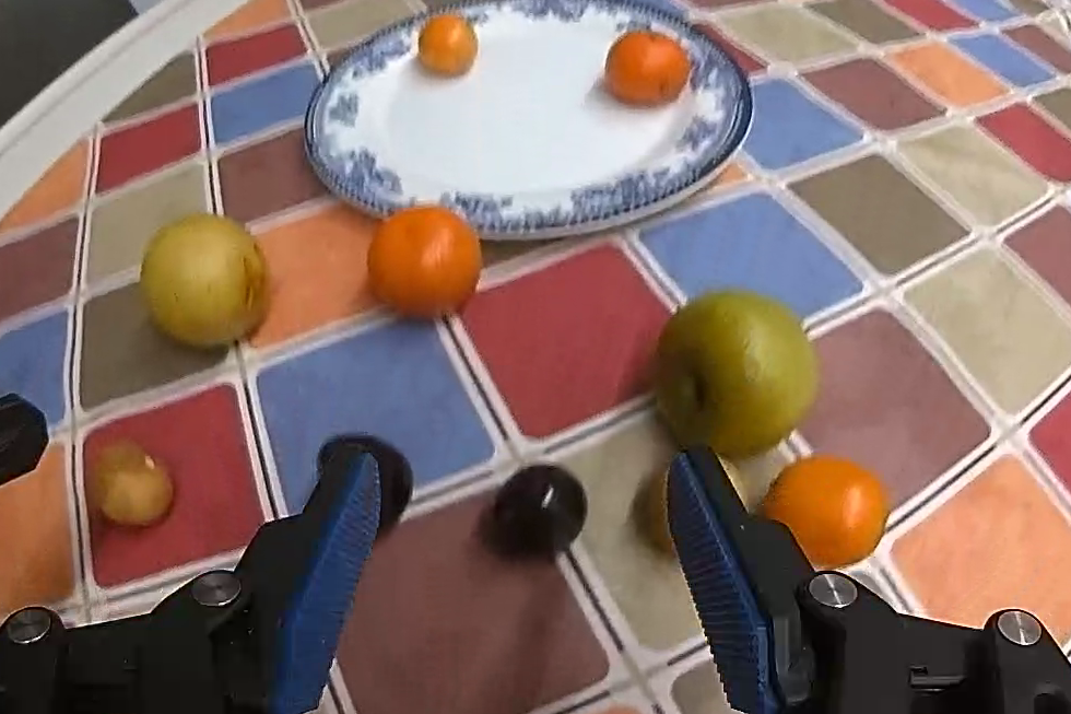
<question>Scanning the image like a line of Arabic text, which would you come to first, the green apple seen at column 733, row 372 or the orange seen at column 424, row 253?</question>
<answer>The green apple.</answer>
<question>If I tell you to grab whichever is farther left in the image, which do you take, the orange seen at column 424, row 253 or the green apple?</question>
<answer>The orange.</answer>
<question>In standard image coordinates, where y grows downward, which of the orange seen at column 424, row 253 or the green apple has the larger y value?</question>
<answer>The green apple.</answer>
